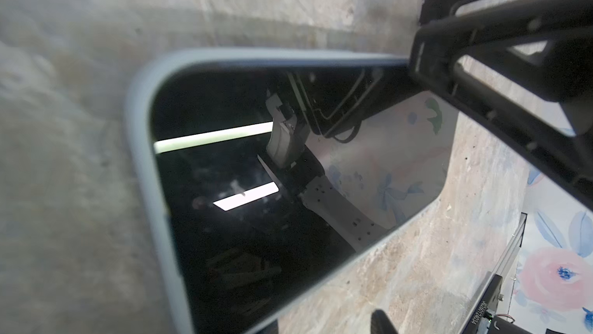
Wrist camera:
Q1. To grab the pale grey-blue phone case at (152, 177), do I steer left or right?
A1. Left

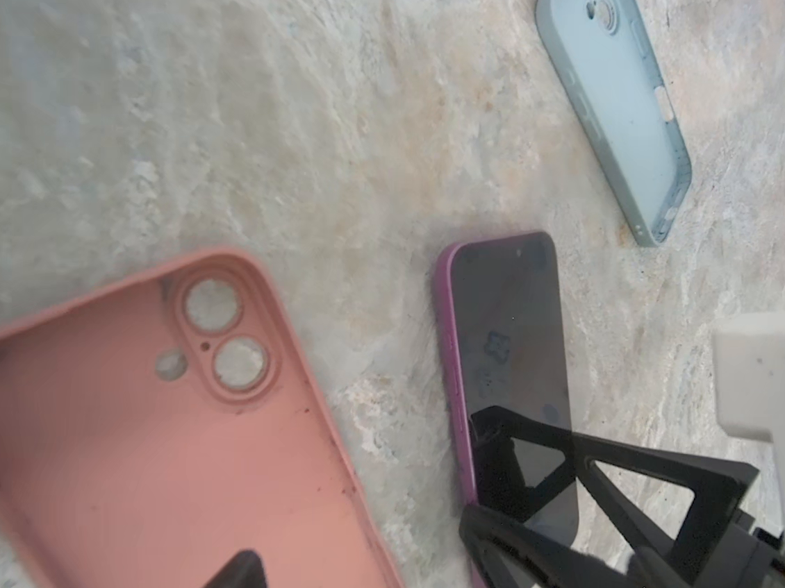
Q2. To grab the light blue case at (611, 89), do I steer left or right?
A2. Right

